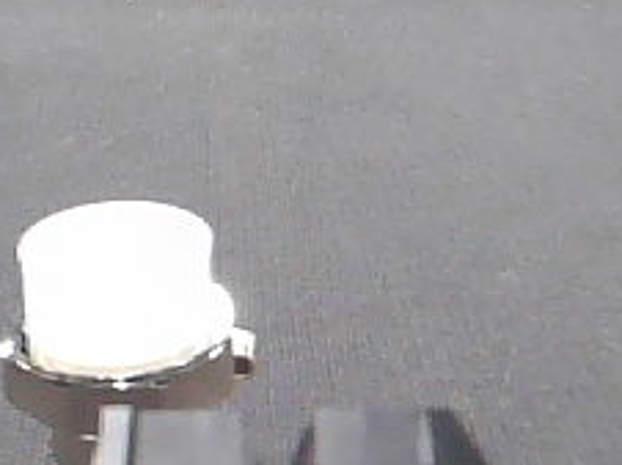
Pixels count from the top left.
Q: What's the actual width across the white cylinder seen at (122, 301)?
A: 3.8 cm.
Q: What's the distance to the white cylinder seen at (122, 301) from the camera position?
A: 26.5 cm.
